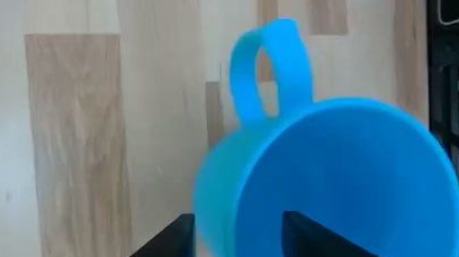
> Tell me how the hand must move, in its own frame, to be at the handle @ (276, 37). Answer in cm. Positive means left and down and forward.
[-1.4, -5.4, 3.2]
> Do I correct left or right to get aligned with the blue mug @ (341, 162)?
right
> How much do I need to move up or down, in my own frame, to center the gripper on the blue mug @ (341, 162) (cm)? Count down as positive.
-0.3
> What is the remaining forward travel for the fingers to reach the blue mug @ (341, 162) (cm)?
5.3
